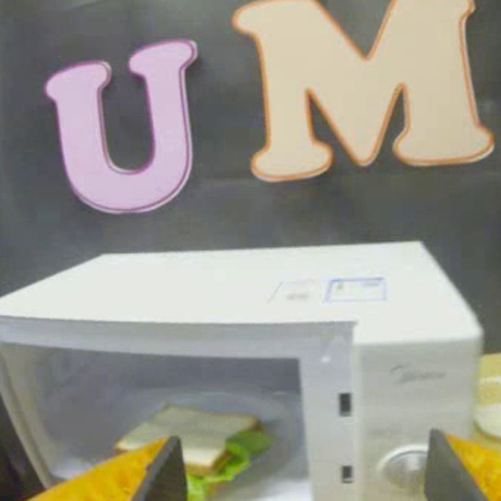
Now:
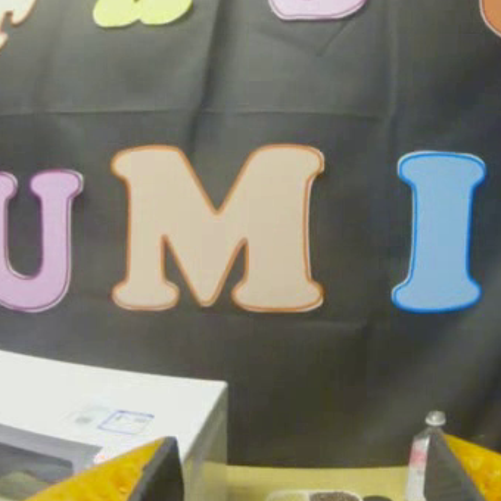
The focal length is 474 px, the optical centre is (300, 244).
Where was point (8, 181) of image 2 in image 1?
[98, 69]
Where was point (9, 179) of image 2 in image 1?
[100, 66]
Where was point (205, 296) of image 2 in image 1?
[363, 154]
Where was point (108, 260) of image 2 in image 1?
[235, 132]
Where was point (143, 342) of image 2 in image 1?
[292, 218]
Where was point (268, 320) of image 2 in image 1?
[436, 175]
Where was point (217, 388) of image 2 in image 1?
[419, 248]
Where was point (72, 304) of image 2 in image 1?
[198, 188]
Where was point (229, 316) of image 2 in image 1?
[391, 174]
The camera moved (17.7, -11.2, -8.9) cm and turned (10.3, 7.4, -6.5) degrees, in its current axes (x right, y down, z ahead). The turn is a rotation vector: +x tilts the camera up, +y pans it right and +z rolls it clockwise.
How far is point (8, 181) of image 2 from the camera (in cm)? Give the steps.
Match in image 1: (98, 69)
Lens distortion: too large to triangulate
Estimated depth ≈ 81.3 cm
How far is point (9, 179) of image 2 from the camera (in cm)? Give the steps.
Match in image 1: (100, 66)
Lens distortion: too large to triangulate
Estimated depth ≈ 81.3 cm
